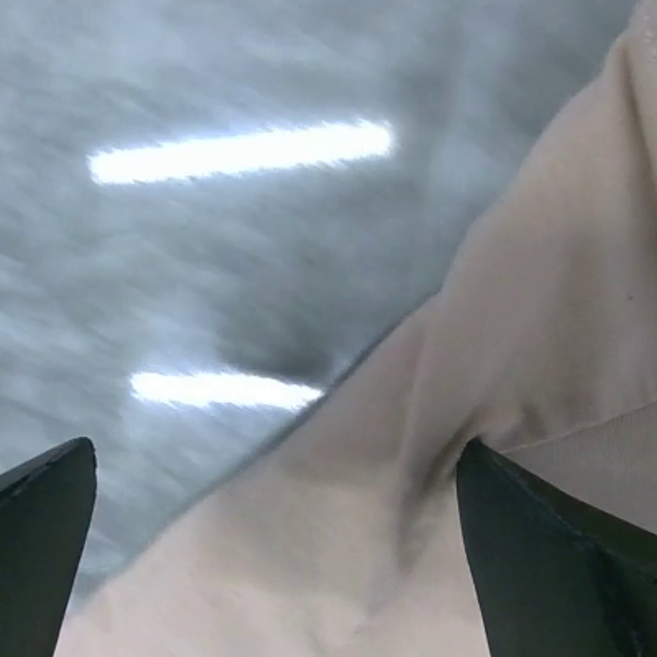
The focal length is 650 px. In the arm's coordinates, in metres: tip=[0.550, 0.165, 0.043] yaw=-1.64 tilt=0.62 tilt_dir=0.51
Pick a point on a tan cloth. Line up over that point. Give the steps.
Tan cloth: at (613, 334)
Spot straight below the gripper: (305, 417)
Offset right in the picture ≈ 0.068 m
Offset up in the picture ≈ 0.031 m
Picture right, in the arm's axes = (cos(yaw), sin(yaw)) = (cos(-1.64), sin(-1.64)) = (-0.069, -0.998)
Picture up, in the arm's axes = (-sin(yaw), cos(yaw)) = (0.998, -0.069)
Move = offset right × picture right + offset up × picture up = 0.068 × (-0.069, -0.998) + 0.031 × (0.998, -0.069) = (0.026, -0.070) m
New position = tip + move = (0.550, 0.165) + (0.026, -0.070) = (0.576, 0.095) m
Length of the move = √(0.026² + (-0.070)²) = 0.075 m
Lined up to begin with (within 0.02 m)? 0.075 ≥ 0.02, so no
